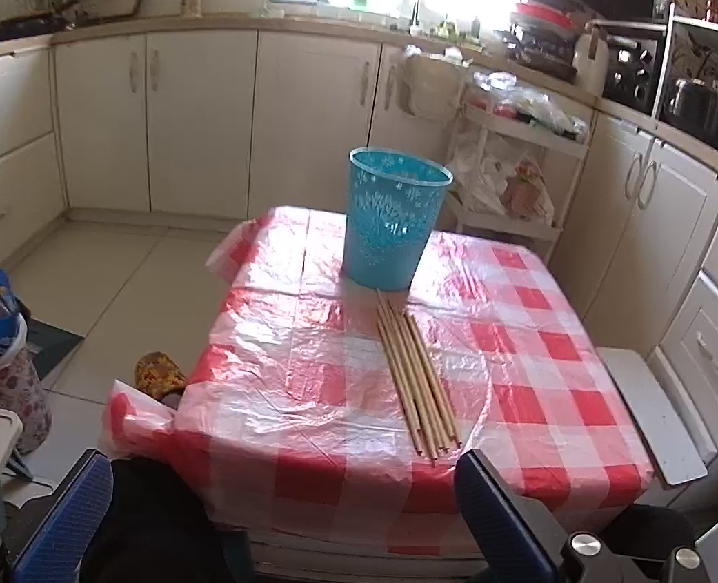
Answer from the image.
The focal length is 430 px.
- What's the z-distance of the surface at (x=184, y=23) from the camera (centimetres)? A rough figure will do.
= 106
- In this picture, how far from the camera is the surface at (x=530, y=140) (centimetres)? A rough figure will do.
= 104
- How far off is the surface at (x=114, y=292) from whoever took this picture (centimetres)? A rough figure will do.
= 112
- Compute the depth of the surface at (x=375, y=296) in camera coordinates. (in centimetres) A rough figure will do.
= 55
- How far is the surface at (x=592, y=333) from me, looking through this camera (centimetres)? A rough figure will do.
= 119
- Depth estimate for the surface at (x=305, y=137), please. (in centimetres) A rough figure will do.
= 131
